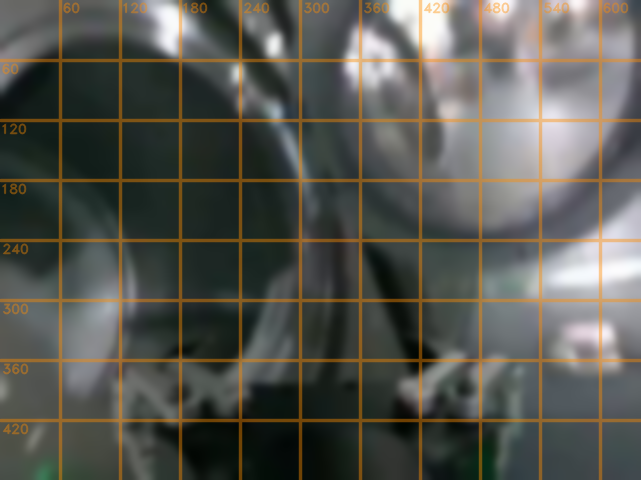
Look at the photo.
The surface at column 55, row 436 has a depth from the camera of 10.8 in.
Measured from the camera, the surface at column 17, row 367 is 10.6 in away.
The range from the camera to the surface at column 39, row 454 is 10.5 in.
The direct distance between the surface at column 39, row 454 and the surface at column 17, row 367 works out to 2.3 in.
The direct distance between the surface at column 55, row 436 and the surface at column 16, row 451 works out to 0.9 in.
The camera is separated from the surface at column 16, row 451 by 10.2 in.
